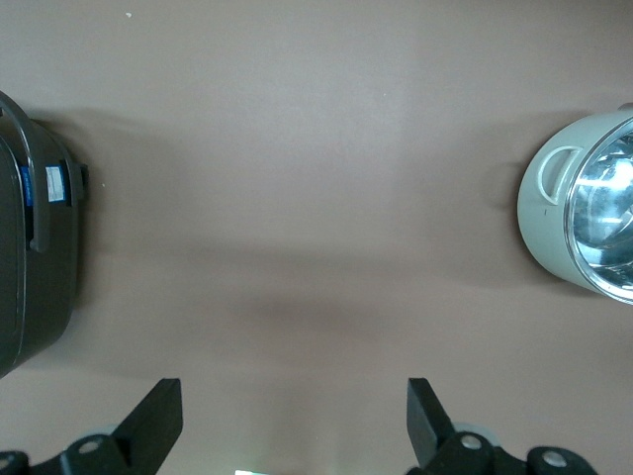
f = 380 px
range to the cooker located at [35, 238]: 45.3 centimeters
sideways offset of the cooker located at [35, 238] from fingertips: 32.9 centimeters to the left
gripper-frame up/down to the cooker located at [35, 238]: 4.0 centimeters up
